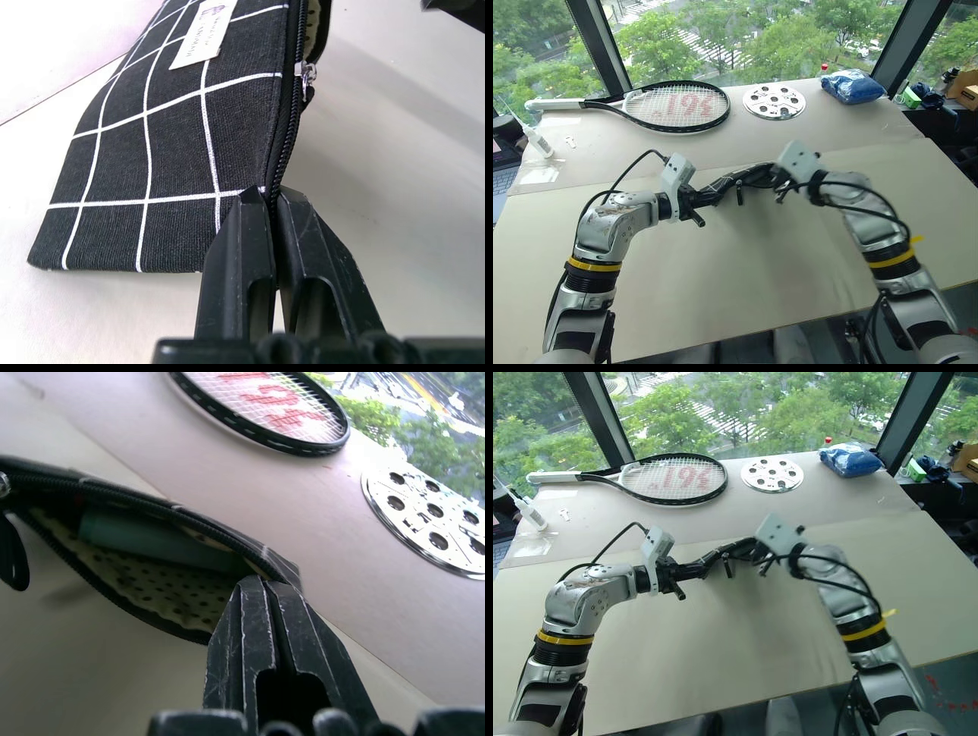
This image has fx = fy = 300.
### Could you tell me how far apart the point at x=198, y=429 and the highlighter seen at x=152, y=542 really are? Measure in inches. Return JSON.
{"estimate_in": 8.7}

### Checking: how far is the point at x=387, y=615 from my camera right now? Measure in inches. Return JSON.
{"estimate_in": 9.5}

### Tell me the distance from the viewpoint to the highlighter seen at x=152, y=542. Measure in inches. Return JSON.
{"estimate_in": 5.4}

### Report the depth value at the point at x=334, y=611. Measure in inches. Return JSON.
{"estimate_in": 8.9}

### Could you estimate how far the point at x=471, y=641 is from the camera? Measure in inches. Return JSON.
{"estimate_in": 9.7}

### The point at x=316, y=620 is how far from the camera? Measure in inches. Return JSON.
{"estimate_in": 2.7}

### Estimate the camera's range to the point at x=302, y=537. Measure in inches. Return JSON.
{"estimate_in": 10.4}

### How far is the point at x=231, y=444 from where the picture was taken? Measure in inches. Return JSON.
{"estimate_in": 12.5}

